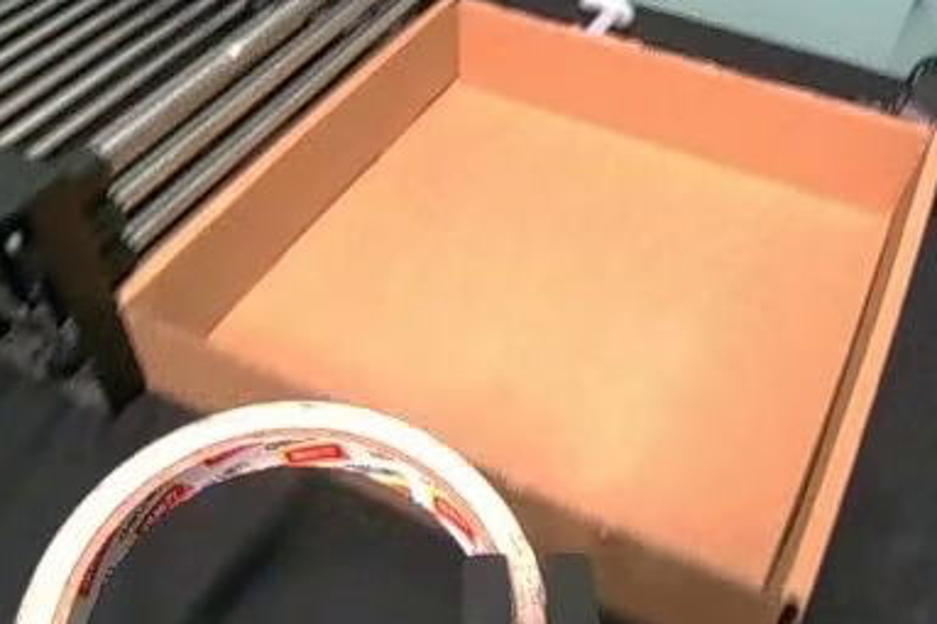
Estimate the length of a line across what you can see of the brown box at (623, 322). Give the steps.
Physical size ≈ 20.0 cm
Endpoints: (235, 180), (867, 412)
Size in pixels = √((867 − 235)² + (412 − 180)²) = 673 px
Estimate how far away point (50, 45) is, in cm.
43.1
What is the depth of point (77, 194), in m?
0.25
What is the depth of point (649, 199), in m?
0.36
